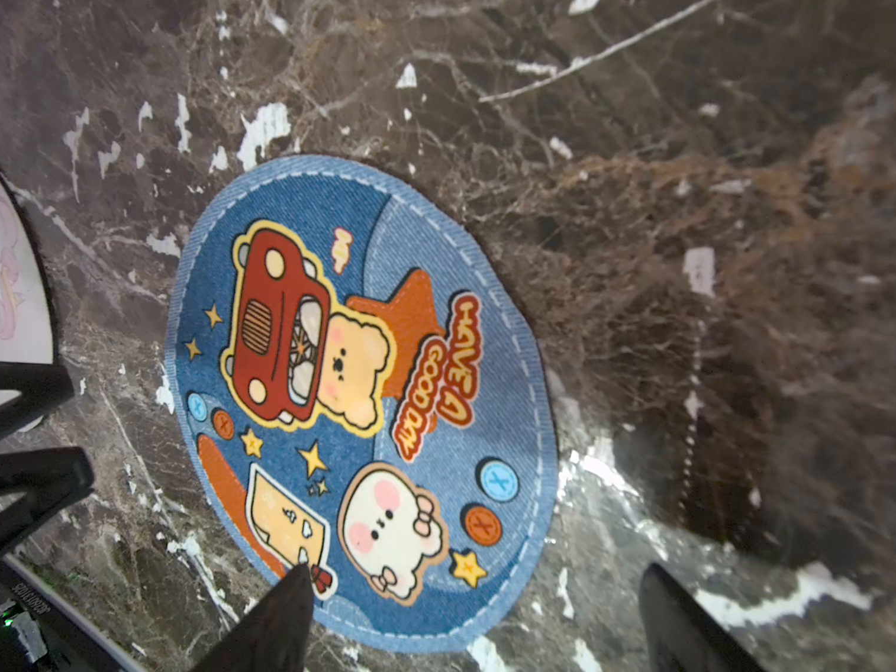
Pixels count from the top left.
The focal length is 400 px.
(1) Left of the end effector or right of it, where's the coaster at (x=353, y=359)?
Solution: left
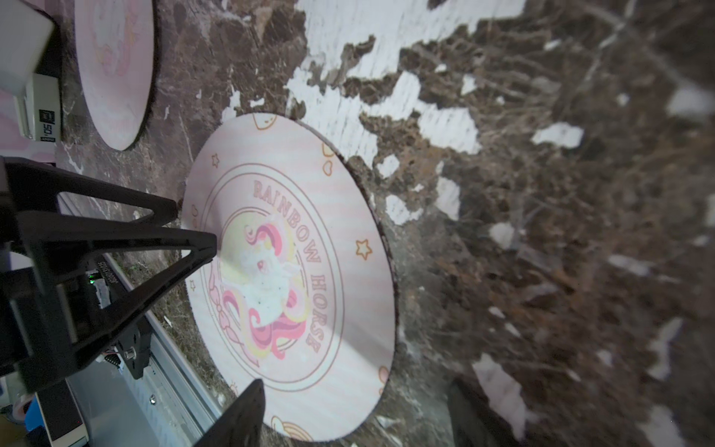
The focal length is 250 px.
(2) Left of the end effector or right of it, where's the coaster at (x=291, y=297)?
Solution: left
